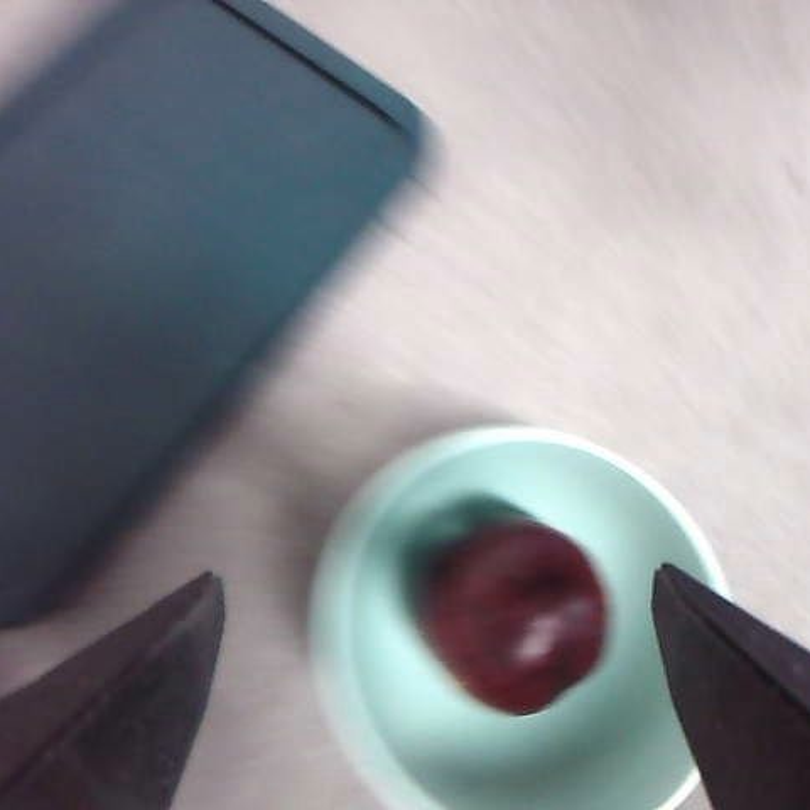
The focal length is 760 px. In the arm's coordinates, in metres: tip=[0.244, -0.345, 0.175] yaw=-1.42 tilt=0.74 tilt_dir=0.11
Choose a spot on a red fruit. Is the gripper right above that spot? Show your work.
Red fruit: pixel (513, 599)
Spot straight below the gripper: (429, 652)
Error right in the picture ≈ 0.024 m
Error up in the picture ≈ 0.013 m
Picture right, in the arm's axes = (cos(yaw), sin(yaw)) = (cos(-1.42), sin(-1.42)) = (0.150, -0.989)
Picture up, in the arm's axes = (-sin(yaw), cos(yaw)) = (0.989, 0.150)
Move = error right × picture right + error up × picture up = 0.024 × (0.150, -0.989) + 0.013 × (0.989, 0.150) = (0.016, -0.022) m
New position = tip + move = (0.244, -0.345) + (0.016, -0.022) = (0.260, -0.367) m
Distance to move = √(0.016² + (-0.022)²) = 0.027 m
Lined up (within 0.02 m)? 0.027 ≥ 0.02, so no
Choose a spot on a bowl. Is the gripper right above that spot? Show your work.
Bowl: pixel (459, 751)
Spot straight below the gripper: (429, 652)
Error right in the picture ≈ 0.011 m
Error up in the picture ≈ -0.030 m
Picture right, in the arm's axes = (cos(yaw), sin(yaw)) = (cos(-1.42), sin(-1.42)) = (0.150, -0.989)
Picture up, in the arm's axes = (-sin(yaw), cos(yaw)) = (0.989, 0.150)
Move = error right × picture right + error up × picture up = 0.011 × (0.150, -0.989) + (-0.030) × (0.989, 0.150) = (-0.028, -0.015) m
New position = tip + move = (0.244, -0.345) + (-0.028, -0.015) = (0.216, -0.360) m
Distance to move = √((-0.028)² + (-0.015)²) = 0.032 m
Lined up (within 0.02 m)? 0.032 ≥ 0.02, so no
